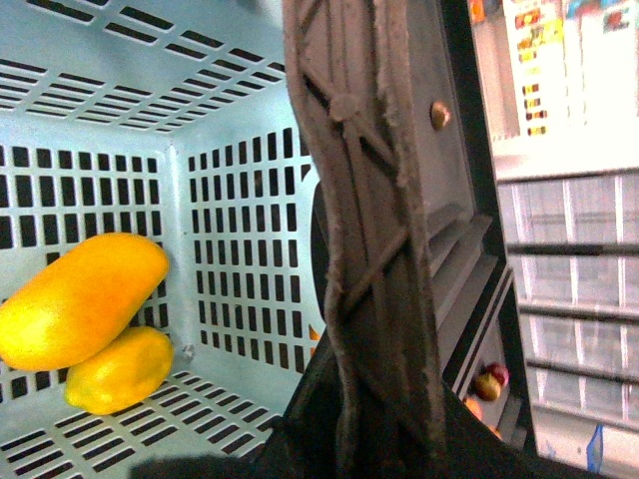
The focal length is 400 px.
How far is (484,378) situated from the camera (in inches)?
39.67

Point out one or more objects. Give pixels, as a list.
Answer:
- mango [81, 300]
- smaller yellow fruit [121, 372]
